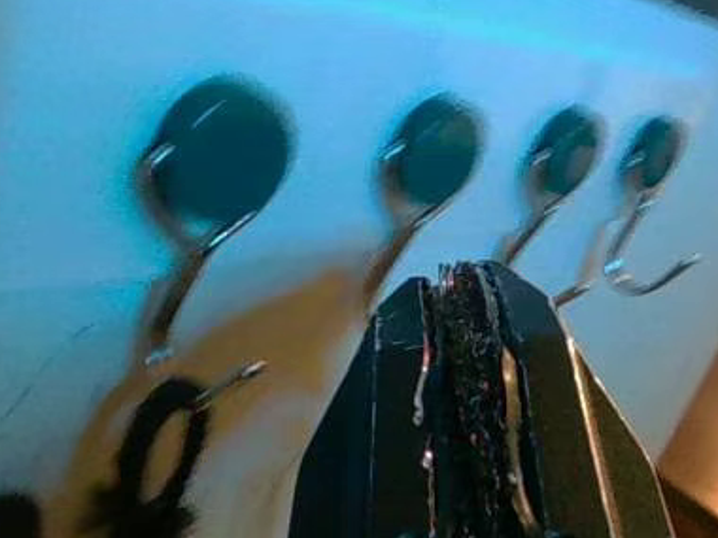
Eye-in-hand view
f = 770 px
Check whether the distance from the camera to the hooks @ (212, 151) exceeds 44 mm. yes
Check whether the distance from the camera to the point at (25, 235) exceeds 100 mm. no
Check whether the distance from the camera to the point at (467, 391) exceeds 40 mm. yes
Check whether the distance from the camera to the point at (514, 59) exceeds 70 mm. yes
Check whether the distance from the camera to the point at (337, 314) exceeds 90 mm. yes
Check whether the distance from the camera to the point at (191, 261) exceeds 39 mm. yes
